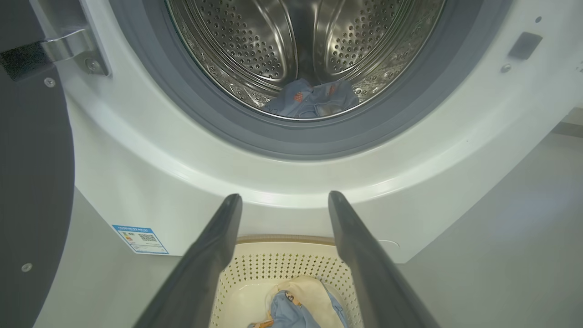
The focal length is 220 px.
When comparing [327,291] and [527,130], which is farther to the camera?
[327,291]

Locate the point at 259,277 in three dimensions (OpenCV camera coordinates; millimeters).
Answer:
(-61, 233, 449)

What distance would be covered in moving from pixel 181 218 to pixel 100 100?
0.199 metres

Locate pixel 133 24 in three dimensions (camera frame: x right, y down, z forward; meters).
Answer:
(-0.131, -0.115, 0.179)

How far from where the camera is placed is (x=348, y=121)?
0.942 feet

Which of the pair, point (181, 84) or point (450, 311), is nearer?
point (181, 84)

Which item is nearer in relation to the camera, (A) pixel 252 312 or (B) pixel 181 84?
(B) pixel 181 84

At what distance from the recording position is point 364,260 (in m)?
0.070

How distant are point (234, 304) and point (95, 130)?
375 mm

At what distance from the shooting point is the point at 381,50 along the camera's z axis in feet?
1.666

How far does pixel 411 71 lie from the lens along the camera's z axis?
24.5 cm

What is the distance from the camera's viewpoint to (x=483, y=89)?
221mm

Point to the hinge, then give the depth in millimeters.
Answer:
[68,45], 174 millimeters

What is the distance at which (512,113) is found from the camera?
226 mm

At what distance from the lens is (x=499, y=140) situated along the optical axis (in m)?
0.245

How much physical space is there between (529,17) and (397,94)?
12.4cm

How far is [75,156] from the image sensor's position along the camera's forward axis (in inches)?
10.06

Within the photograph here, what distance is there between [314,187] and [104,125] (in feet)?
0.861
